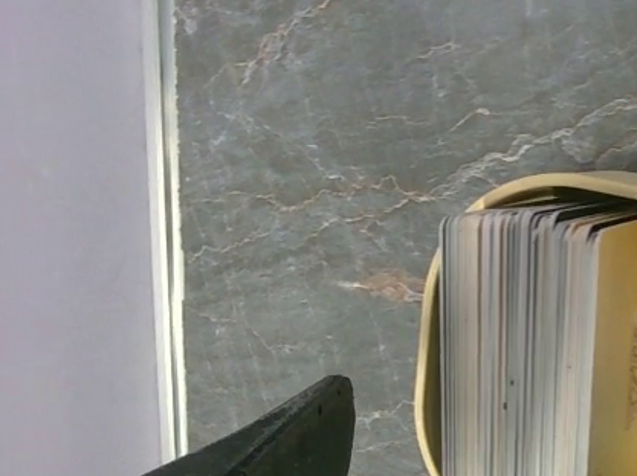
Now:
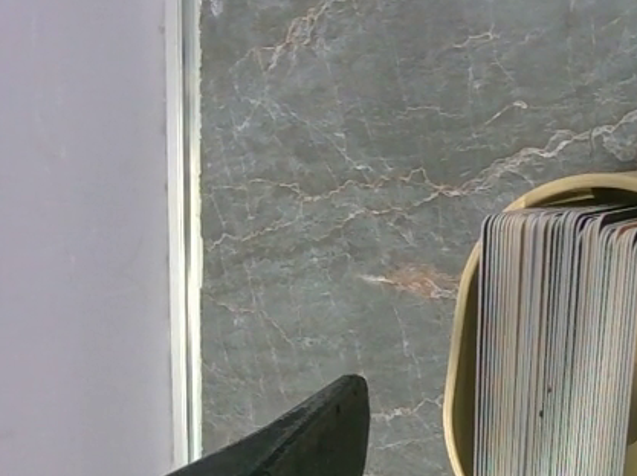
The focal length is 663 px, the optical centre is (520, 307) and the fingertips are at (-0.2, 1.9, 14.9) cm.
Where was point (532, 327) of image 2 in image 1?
[492, 322]
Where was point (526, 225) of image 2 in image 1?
[482, 223]
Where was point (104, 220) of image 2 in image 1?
[87, 236]
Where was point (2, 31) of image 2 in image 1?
out of view
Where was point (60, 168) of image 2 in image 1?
[42, 186]
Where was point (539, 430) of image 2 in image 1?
[504, 423]
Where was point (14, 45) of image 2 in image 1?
out of view
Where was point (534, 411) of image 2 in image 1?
[498, 405]
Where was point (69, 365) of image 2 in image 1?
[55, 379]
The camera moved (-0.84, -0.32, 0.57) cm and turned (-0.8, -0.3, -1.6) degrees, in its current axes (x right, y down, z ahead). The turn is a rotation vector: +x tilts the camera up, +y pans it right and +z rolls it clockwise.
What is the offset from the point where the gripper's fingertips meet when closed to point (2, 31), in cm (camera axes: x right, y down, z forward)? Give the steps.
Match in image 1: out of view, so can't triangulate
Estimated depth ≈ 24.2 cm
Right of the camera ≈ -19.2 cm
Down from the camera ≈ -10.2 cm
Offset = (right, down, depth) − fingertips = (-19.2, -10.2, 24.2) − (-0.2, 1.9, 14.9) = (-19.0, -12.1, 9.3) cm
Between the fingers? no
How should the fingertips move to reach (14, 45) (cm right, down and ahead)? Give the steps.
Match in image 1: out of view, so can't triangulate
Estimated depth ≈ 24.7 cm
Right of the camera ≈ -19.1 cm
Down from the camera ≈ -9.9 cm
Offset = (right, down, depth) − fingertips = (-19.1, -9.9, 24.7) − (-0.2, 1.9, 14.9) = (-18.9, -11.8, 9.8) cm
Between the fingers? no
